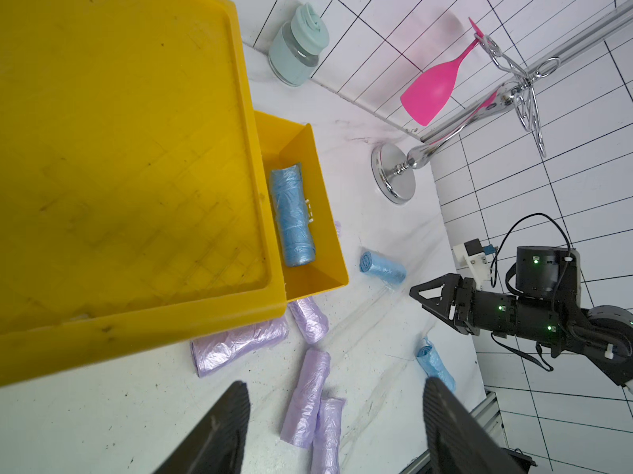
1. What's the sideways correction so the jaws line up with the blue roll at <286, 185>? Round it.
My estimate is 5 cm left.
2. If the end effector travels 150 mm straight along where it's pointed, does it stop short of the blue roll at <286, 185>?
Yes.
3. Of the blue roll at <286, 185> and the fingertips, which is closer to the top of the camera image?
The blue roll at <286, 185> is nearer the top of the camera image than the fingertips.
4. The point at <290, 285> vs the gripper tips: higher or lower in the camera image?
The point at <290, 285> is higher in the camera image.
